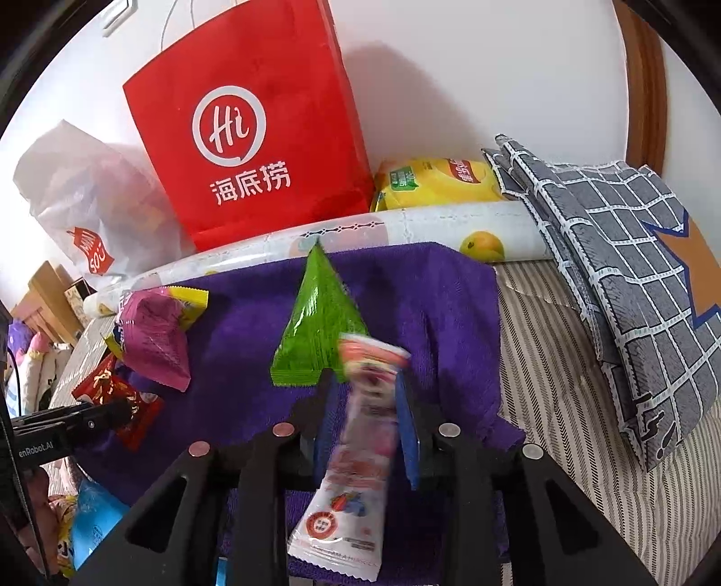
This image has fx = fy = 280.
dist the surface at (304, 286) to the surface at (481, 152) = 315mm
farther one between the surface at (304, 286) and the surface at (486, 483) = the surface at (304, 286)
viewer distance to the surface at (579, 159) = 289mm
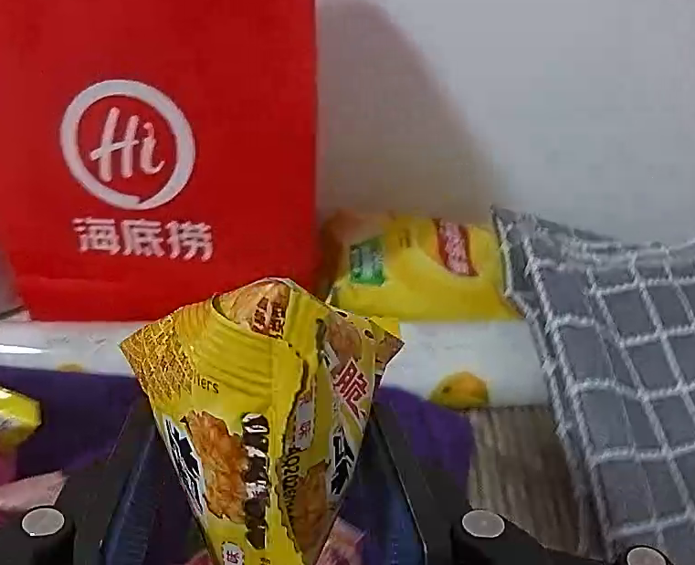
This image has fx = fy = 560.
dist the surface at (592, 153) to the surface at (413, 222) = 182mm
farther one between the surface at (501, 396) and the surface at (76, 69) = the surface at (501, 396)
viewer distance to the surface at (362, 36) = 394mm
